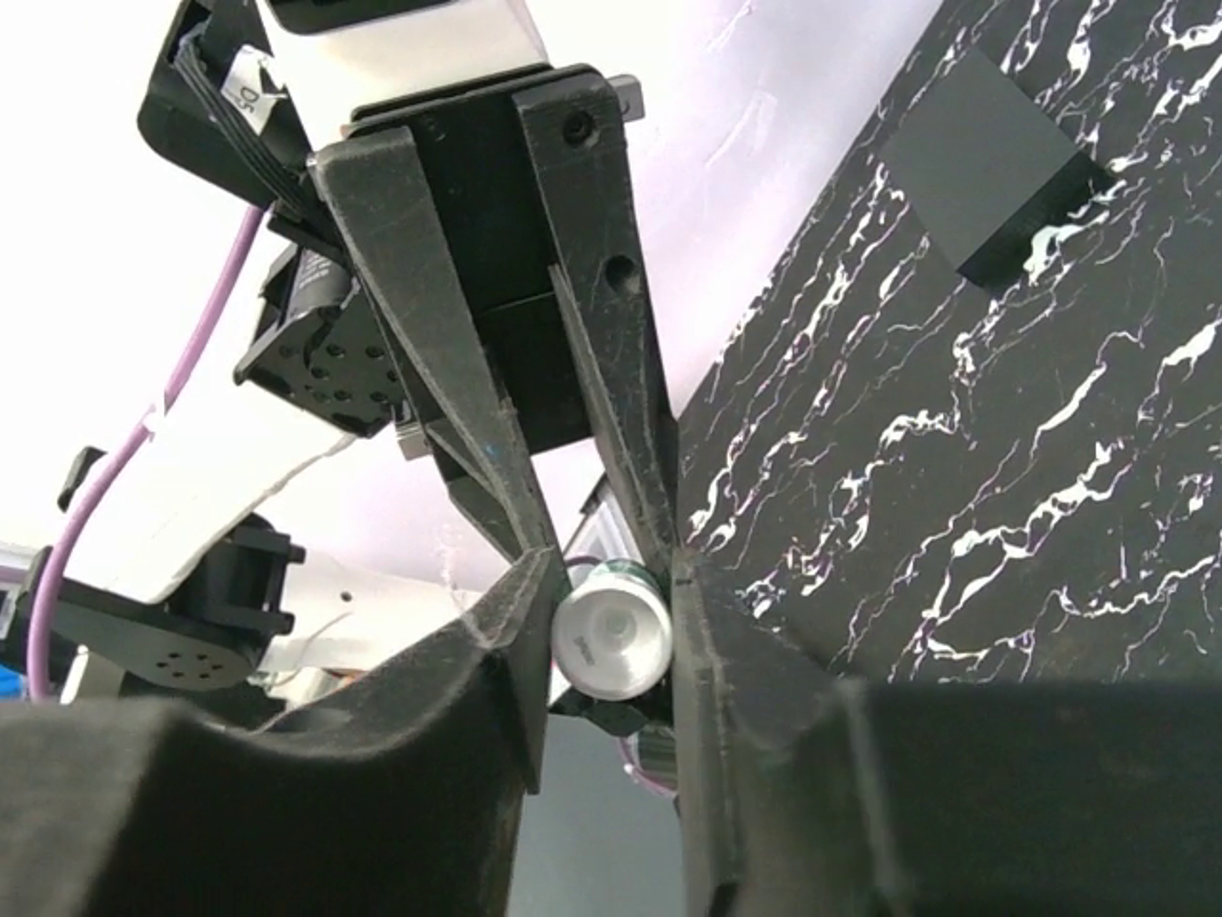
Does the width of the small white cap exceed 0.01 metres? yep
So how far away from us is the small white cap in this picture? ~0.151 metres
